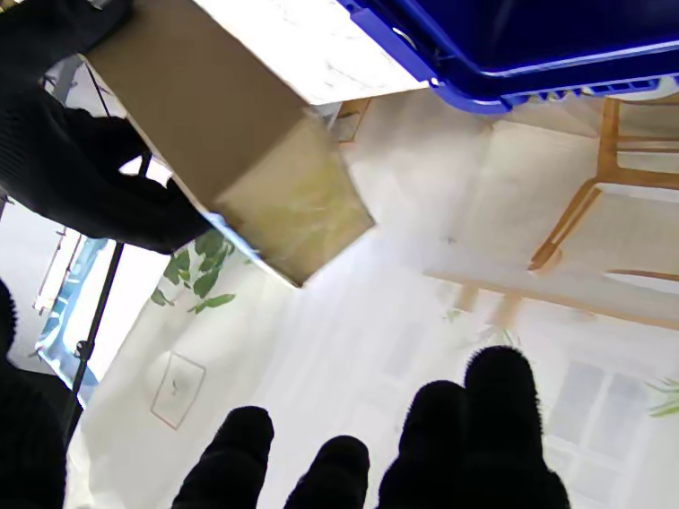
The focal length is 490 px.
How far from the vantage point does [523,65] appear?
0.307 m

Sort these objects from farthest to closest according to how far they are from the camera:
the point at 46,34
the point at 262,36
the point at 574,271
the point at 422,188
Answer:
1. the point at 422,188
2. the point at 574,271
3. the point at 262,36
4. the point at 46,34

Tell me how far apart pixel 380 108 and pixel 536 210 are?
29.2cm

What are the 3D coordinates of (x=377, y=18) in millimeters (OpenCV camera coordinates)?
(19, -129, 285)

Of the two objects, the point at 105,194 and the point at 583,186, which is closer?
the point at 105,194

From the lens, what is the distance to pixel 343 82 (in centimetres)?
69.0

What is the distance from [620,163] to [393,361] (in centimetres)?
40.2

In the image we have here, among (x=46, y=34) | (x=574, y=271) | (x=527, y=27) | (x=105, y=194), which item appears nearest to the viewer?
(x=46, y=34)

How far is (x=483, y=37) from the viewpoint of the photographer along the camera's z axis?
32.1 centimetres

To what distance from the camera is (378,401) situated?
2.269 ft

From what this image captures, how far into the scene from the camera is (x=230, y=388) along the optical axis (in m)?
0.814

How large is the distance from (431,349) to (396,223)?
0.693 feet

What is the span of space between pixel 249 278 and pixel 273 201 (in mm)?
722

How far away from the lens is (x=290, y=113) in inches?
5.71

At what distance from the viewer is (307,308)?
2.740 ft

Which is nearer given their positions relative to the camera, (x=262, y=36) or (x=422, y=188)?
(x=262, y=36)

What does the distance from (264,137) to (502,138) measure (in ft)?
2.279

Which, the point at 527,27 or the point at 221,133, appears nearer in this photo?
the point at 221,133

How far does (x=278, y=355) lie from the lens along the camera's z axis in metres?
0.811

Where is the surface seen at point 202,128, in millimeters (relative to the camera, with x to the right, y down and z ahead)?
(-43, -39, 153)

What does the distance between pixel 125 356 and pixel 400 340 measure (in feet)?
1.868

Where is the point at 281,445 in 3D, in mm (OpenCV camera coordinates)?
(-89, 290, 716)

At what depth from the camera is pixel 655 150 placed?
0.706m
